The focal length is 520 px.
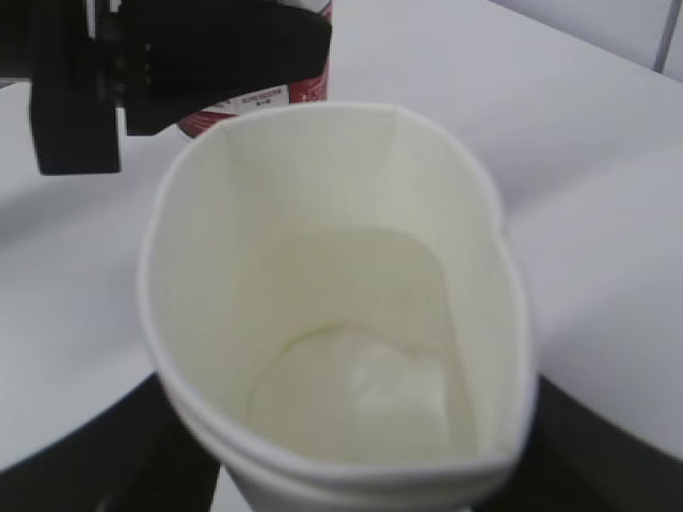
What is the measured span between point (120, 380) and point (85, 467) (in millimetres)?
226

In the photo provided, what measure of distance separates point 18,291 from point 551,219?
33.4 centimetres

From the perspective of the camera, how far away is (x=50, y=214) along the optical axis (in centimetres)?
40.0

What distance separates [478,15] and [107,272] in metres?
0.409

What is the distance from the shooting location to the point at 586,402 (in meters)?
0.220

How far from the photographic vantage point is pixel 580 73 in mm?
404

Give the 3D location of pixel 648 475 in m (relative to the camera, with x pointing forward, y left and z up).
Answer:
(0.064, -0.037, -0.029)

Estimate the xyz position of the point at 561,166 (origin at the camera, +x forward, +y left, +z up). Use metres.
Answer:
(0.331, -0.137, 0.044)

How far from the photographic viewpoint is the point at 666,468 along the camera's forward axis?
64 millimetres

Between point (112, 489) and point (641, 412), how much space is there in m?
0.214

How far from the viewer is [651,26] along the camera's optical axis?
0.375 metres

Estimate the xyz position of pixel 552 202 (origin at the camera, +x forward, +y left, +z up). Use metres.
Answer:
(0.310, -0.123, 0.020)

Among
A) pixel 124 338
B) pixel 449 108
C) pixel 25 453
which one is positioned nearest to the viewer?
pixel 25 453

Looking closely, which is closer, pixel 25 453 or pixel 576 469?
pixel 576 469

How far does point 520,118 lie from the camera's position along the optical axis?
0.376 meters

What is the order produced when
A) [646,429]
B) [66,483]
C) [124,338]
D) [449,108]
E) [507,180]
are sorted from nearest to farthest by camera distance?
[66,483] → [646,429] → [124,338] → [507,180] → [449,108]

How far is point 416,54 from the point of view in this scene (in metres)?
0.481

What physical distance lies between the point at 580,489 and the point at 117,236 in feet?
1.155

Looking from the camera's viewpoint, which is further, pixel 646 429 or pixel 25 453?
pixel 25 453

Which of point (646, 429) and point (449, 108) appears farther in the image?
point (449, 108)

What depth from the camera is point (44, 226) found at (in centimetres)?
39.1

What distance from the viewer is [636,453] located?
0.068 m

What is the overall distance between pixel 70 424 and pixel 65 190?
227mm
